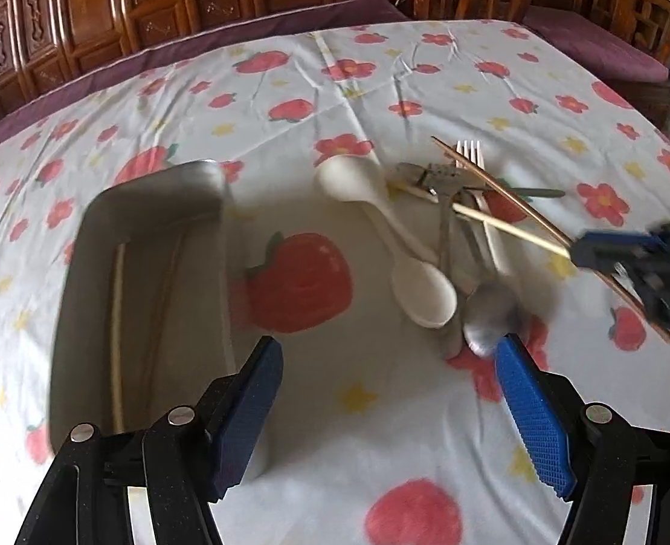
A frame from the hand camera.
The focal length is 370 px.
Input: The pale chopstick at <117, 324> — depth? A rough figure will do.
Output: 0.24 m
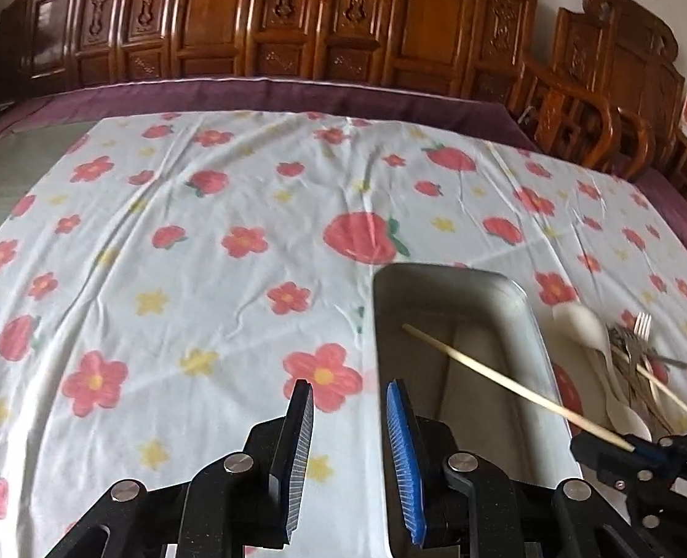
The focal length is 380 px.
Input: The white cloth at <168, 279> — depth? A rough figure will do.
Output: 0.31 m
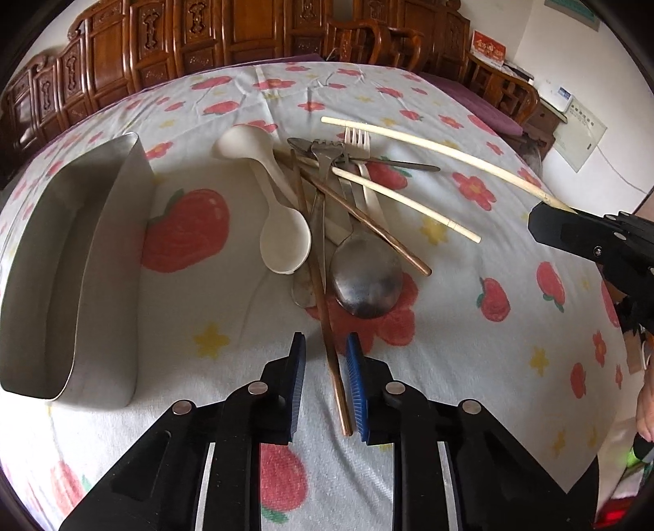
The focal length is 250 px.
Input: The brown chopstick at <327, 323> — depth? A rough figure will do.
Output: 0.13 m
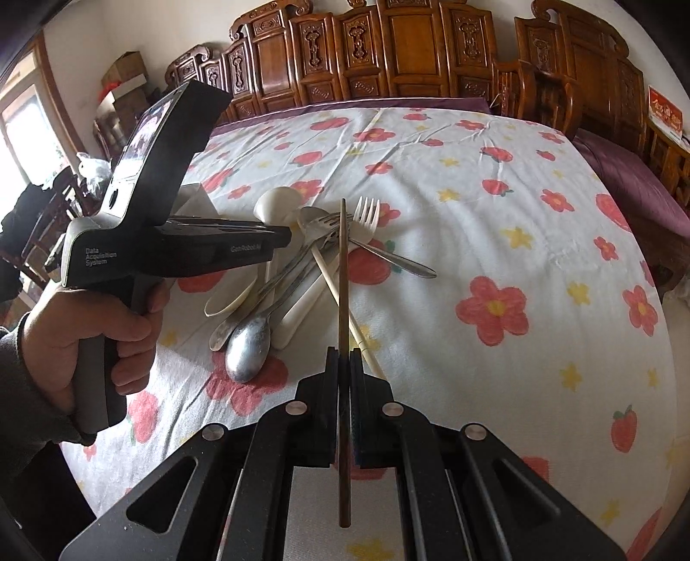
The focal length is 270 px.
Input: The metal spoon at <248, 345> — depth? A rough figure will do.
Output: 0.17 m
